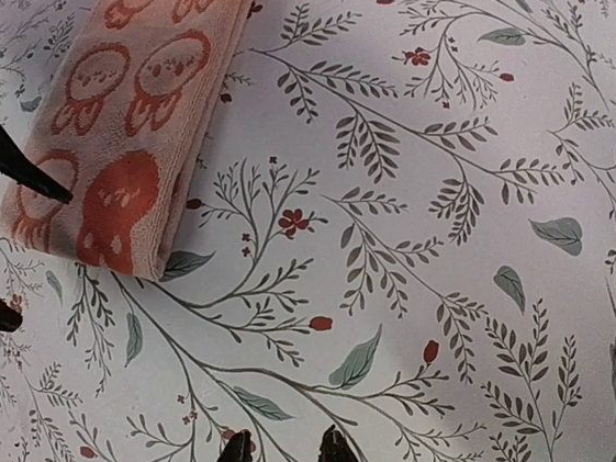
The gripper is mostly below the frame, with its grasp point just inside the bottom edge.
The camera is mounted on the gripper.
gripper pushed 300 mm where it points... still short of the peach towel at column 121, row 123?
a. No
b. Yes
a
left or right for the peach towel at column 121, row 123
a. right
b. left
b
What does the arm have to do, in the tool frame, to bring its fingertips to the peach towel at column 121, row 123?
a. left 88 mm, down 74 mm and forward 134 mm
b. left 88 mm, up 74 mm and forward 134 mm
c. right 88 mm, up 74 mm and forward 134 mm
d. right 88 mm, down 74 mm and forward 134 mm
b
